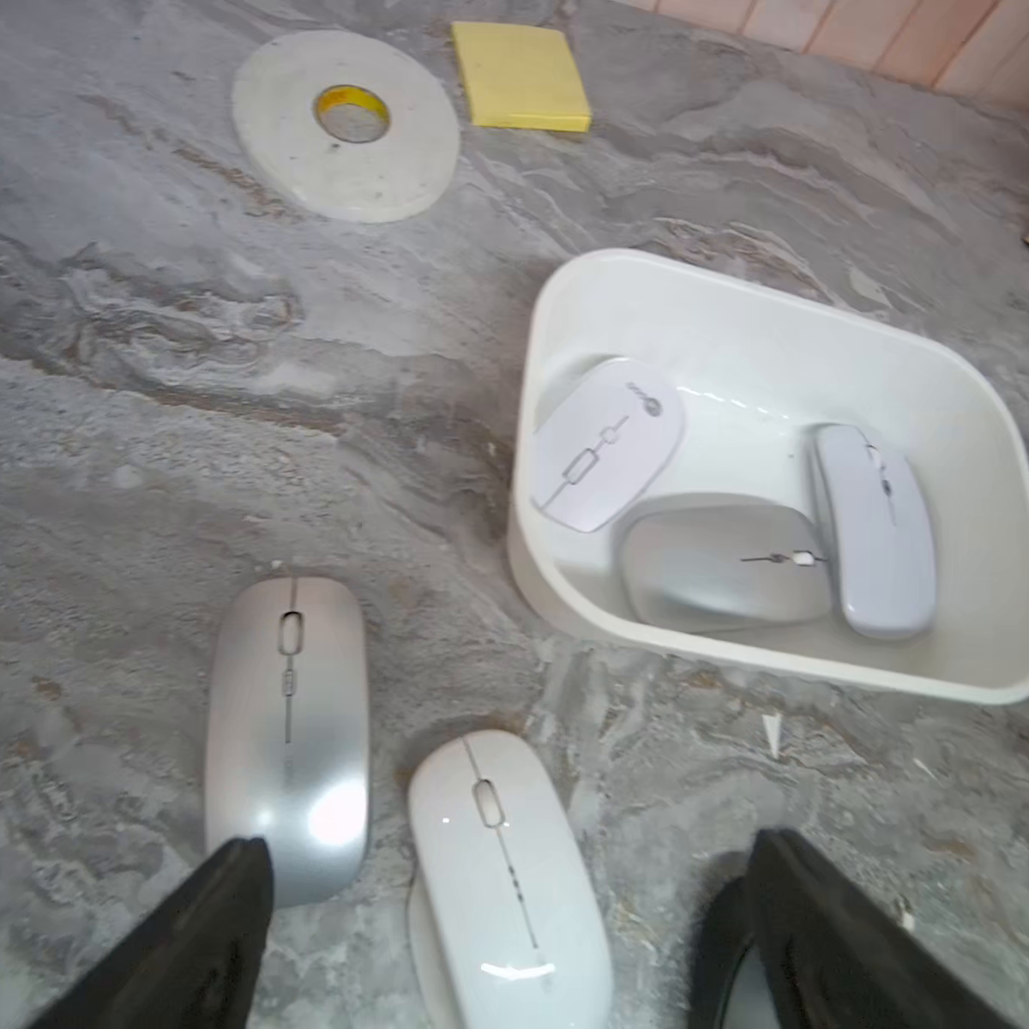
Query: Could you tell me the width of the silver mouse at 288,737? A rough figure will do.
Result: The true width of the silver mouse at 288,737 is 54mm.
Query: Work out whether the silver mouse at 288,737 or the white thin mouse at 882,548 is the more distant one.
Result: Of the silver mouse at 288,737 and the white thin mouse at 882,548, the more distant from the viewpoint is the white thin mouse.
Query: longest dimension the white thin mouse at 882,548
A rough figure will do.
Result: The real-world length of the white thin mouse at 882,548 comes to approximately 105mm.
Query: What's the straight distance from the silver mouse at 288,737 over to the white thin mouse at 882,548? A rough figure will do.
Result: The actual distance between the silver mouse at 288,737 and the white thin mouse at 882,548 is close to 283mm.
